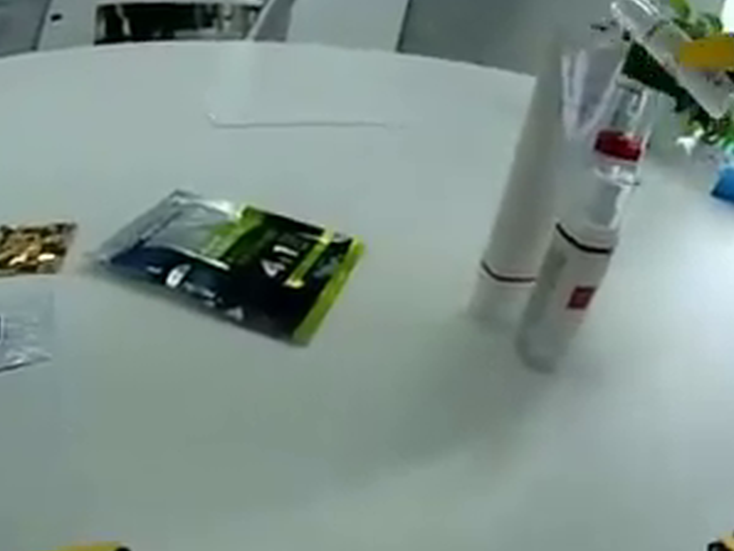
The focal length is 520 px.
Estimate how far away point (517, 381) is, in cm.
28.9
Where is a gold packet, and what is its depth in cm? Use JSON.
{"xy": [25, 250], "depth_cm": 27.0}
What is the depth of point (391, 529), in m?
0.20
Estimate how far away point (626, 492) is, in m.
0.24
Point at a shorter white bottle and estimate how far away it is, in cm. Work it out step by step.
Pixel: (586, 238)
Edges: (552, 240), (608, 261)
Size in pixels = √((608 − 552)² + (261 − 240)²) = 60 px
Physical size ≈ 3.1 cm
Distance from the camera = focal length × physical size / size in pixels = 520 × 3.1 / 60 = 26.9 cm
